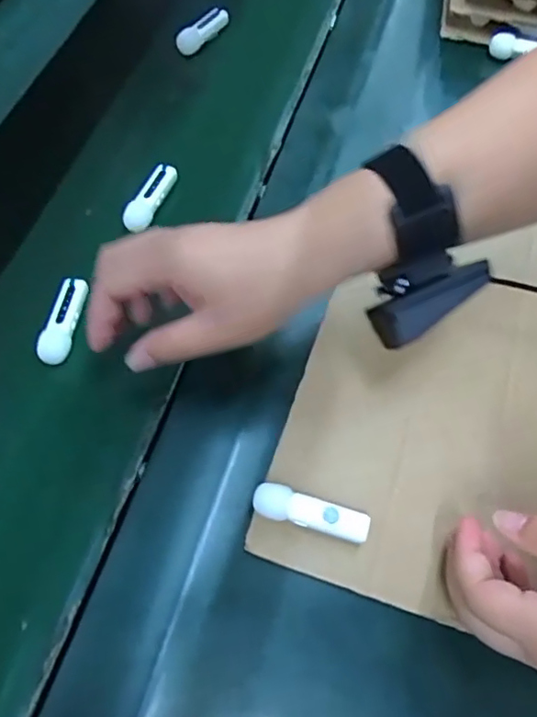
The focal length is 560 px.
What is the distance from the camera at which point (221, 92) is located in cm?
54.0

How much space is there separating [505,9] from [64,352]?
0.507 metres

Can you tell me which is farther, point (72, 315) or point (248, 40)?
point (248, 40)

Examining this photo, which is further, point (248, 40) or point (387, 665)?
point (248, 40)

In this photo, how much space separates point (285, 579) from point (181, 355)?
5.40 inches

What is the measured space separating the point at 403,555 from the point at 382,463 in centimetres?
5.5

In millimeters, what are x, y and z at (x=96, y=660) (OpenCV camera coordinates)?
(-89, 157, 278)

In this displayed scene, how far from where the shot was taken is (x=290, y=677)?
282 mm

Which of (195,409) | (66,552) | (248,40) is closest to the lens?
(66,552)

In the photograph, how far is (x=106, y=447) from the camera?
34.0 centimetres

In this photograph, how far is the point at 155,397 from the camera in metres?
0.345

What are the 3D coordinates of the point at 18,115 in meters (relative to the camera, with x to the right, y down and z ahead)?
(-0.223, -0.215, 0.514)

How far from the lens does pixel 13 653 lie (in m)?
0.289

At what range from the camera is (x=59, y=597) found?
302 mm

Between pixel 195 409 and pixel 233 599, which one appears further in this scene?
pixel 195 409

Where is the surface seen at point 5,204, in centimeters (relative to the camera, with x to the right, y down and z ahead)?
(-20.6, -12.0, 44.7)

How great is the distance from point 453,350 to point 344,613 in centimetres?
19.0

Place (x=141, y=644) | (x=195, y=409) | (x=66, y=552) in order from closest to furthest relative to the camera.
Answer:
(x=141, y=644) < (x=66, y=552) < (x=195, y=409)

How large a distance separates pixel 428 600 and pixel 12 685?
226mm

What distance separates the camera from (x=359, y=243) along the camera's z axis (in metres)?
0.285

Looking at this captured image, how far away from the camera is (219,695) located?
0.895 feet

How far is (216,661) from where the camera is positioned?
280 mm

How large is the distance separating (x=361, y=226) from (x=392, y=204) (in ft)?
0.060
